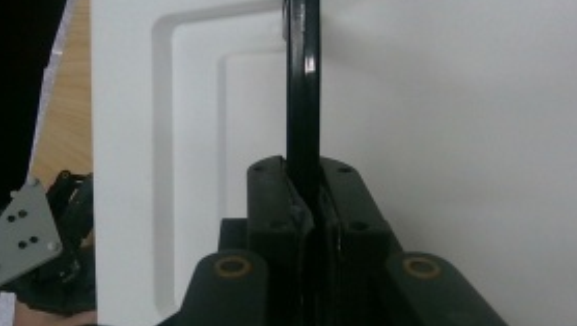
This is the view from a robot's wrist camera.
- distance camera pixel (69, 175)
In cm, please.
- Its depth is about 36.1 cm.
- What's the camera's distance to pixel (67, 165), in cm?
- Around 45.3 cm.
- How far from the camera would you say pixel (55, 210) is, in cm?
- That's 34.0 cm.
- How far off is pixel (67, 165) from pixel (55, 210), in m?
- approx 0.128 m
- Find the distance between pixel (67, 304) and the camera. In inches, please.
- 12.1 in or so.
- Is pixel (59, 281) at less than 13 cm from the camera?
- no
